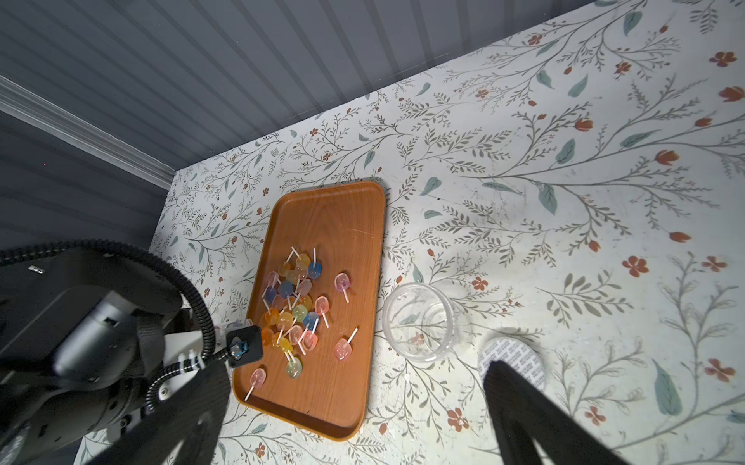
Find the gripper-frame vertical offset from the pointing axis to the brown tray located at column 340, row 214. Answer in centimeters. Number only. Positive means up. -7.2
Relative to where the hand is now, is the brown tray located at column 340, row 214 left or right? left
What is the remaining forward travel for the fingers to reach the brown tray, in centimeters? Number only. 30.4
